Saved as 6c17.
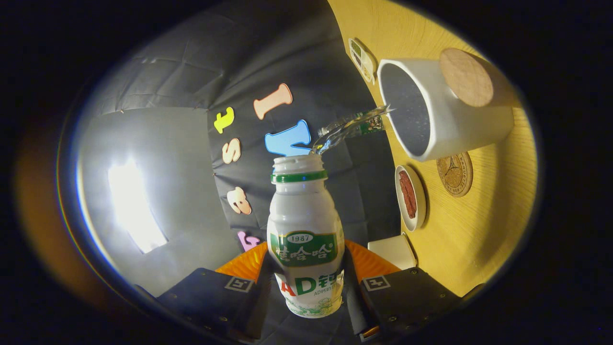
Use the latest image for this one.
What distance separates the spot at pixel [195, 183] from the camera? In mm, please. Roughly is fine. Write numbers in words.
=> one thousand one hundred seventy-four millimetres
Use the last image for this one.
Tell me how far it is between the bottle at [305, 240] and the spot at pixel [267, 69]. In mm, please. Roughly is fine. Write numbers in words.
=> one thousand fifty-one millimetres
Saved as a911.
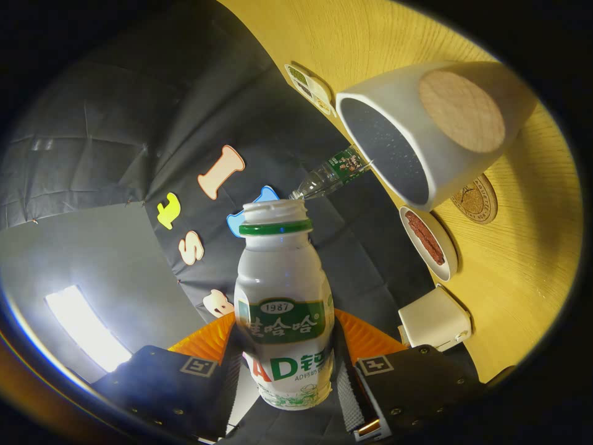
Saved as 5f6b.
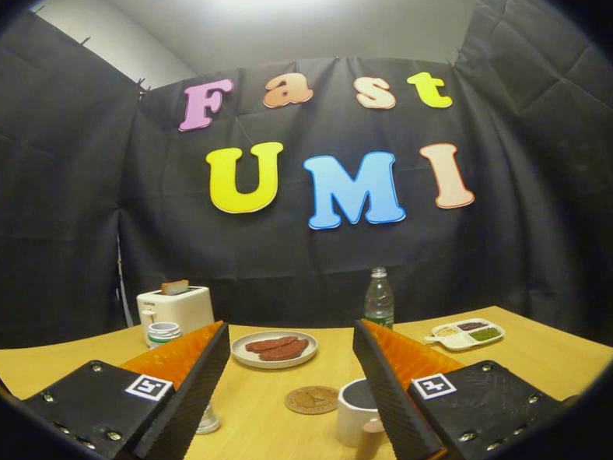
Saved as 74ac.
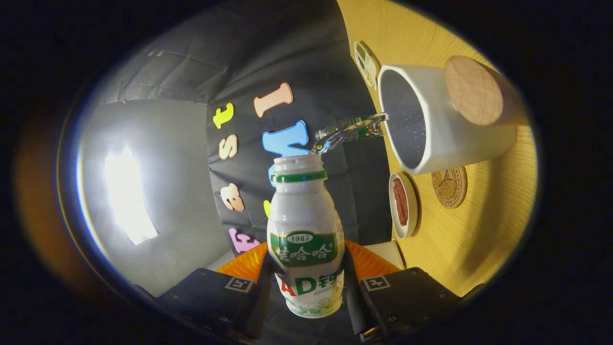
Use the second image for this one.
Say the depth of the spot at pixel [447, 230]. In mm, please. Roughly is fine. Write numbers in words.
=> two hundred forty-three millimetres
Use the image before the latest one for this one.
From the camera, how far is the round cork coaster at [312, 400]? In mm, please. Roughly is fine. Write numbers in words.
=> two hundred eighty-three millimetres
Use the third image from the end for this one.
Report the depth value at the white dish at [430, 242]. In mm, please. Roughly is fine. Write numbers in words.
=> two hundred ninety-eight millimetres
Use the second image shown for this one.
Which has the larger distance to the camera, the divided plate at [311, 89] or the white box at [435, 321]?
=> the divided plate
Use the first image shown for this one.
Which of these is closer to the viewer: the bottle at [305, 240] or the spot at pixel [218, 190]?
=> the bottle at [305, 240]
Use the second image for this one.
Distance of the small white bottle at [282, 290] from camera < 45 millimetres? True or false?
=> false
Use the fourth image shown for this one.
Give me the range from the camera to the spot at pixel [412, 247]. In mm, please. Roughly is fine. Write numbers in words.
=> two hundred seventy-two millimetres
